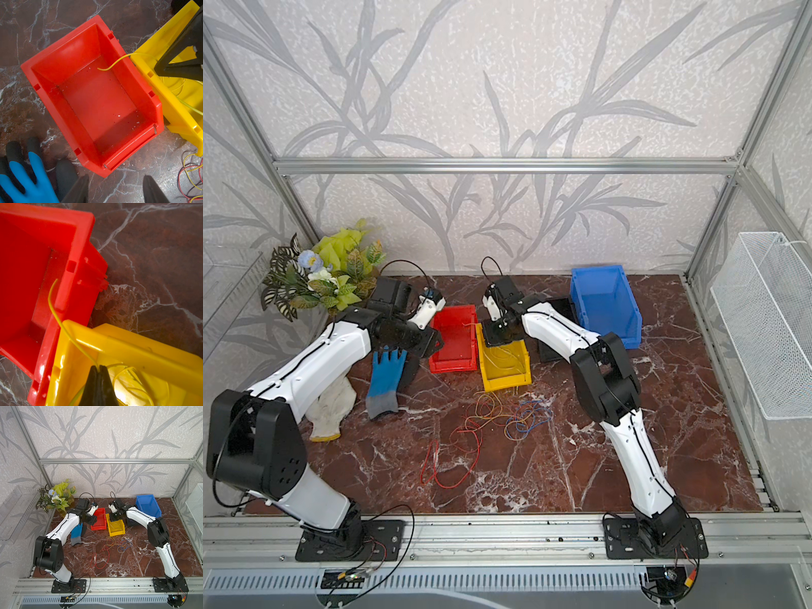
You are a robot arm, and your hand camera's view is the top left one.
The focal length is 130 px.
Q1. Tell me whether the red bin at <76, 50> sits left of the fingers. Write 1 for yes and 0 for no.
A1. 1

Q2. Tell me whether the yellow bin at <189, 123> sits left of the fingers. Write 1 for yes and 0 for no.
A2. 0

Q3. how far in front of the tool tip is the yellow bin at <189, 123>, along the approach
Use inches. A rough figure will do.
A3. 3 in from the fingertips.

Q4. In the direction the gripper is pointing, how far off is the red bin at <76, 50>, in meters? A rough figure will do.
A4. Estimated 0.14 m.

